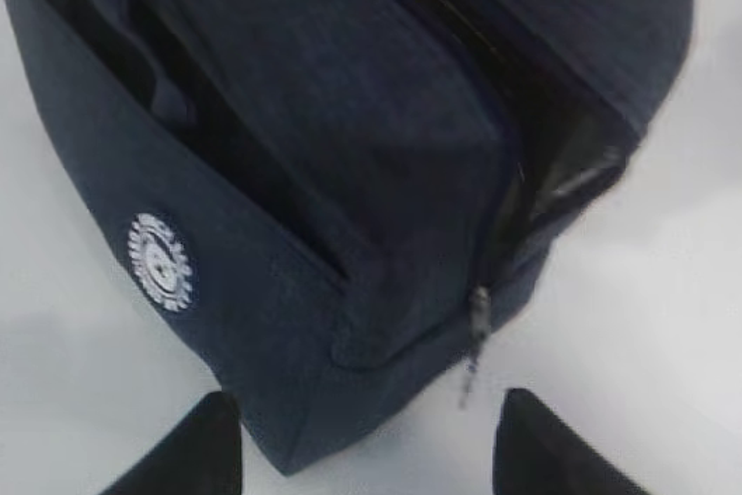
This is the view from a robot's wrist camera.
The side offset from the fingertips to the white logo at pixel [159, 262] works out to 0.07 metres left.
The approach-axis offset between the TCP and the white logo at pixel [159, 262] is 0.11 metres.
